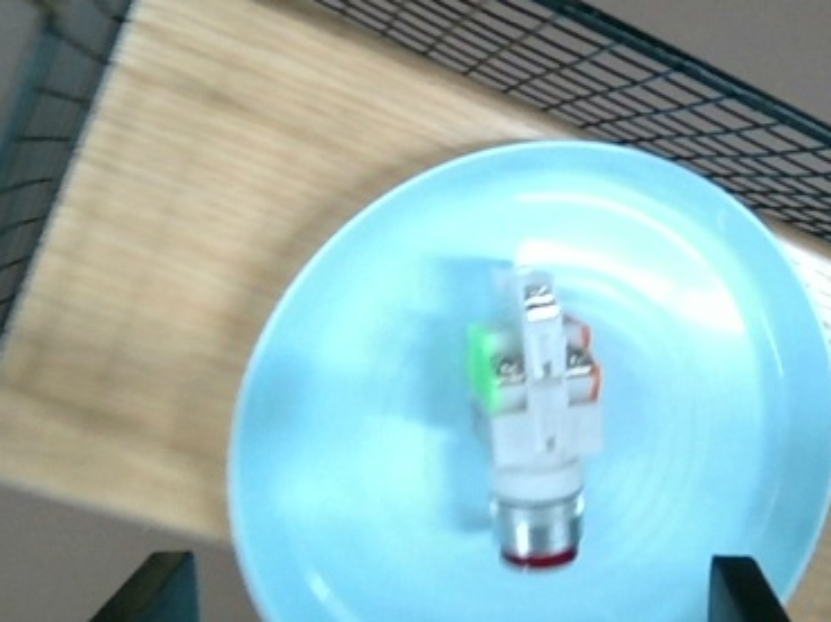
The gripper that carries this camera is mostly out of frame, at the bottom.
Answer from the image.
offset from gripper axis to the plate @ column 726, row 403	8.0 cm right, then 1.1 cm up.
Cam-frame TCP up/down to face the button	Up.
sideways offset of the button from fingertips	1.7 cm right.
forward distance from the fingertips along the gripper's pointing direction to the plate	11.7 cm.
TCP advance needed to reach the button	6.5 cm.
